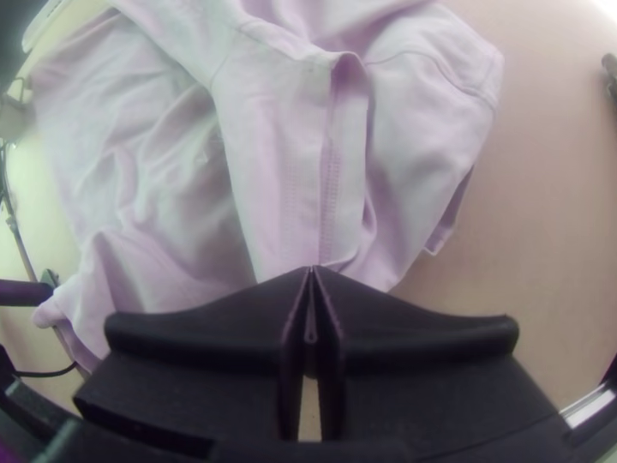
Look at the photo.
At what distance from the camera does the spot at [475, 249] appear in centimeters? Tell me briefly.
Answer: Roughly 17.3 centimetres.
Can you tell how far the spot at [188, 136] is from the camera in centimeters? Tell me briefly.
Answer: About 20.1 centimetres.
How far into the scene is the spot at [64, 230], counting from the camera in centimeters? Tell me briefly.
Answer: Depth: 23.9 centimetres.
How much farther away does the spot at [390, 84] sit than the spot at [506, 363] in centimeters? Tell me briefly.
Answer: Approximately 9.7 centimetres.
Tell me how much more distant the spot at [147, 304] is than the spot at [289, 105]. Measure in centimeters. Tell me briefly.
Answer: 2.6 centimetres behind.
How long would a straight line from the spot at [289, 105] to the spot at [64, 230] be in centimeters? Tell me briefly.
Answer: Best guess: 28.3 centimetres.
